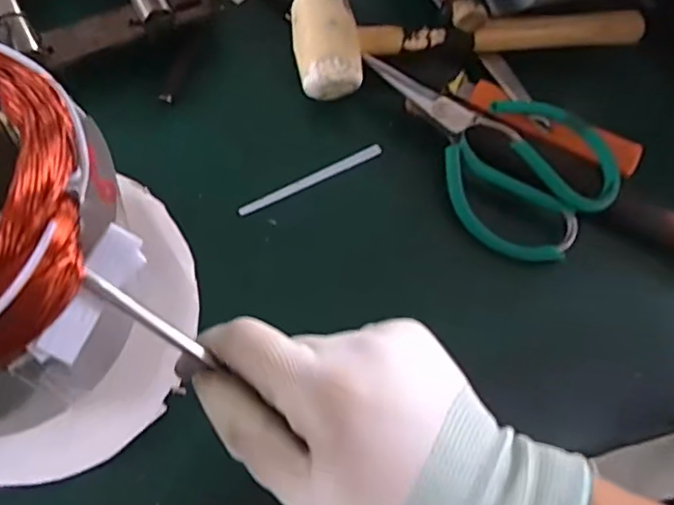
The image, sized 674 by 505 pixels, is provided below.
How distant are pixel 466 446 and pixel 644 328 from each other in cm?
24.0

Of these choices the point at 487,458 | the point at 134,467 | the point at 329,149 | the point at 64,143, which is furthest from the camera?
the point at 329,149

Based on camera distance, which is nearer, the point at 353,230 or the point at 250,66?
the point at 353,230

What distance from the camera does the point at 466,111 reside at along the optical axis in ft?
1.364

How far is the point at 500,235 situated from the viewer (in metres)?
0.406

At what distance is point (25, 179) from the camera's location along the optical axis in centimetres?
18.8

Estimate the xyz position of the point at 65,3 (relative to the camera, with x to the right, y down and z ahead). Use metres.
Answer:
(-0.222, -0.205, 0.449)

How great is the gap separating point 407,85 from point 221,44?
14.9cm

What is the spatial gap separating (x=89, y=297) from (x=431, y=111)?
10.99 inches

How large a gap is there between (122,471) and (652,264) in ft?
1.160

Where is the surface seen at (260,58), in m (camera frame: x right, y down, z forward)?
(-0.061, -0.153, 0.455)

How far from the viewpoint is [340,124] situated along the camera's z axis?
17.13 inches

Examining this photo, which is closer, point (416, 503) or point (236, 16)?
point (416, 503)

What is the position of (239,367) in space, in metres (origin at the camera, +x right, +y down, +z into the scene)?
(-0.037, 0.044, 0.220)

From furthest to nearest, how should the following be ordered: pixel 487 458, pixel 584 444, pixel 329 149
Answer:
1. pixel 329 149
2. pixel 584 444
3. pixel 487 458

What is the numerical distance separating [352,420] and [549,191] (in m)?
0.265

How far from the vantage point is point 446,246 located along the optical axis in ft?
1.315

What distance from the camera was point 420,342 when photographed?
0.244 meters

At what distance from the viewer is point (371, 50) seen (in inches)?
16.79

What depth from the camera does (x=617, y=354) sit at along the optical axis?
40.6cm

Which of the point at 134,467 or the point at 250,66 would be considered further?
the point at 250,66

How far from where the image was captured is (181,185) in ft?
1.281

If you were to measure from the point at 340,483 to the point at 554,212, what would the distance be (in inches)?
10.60
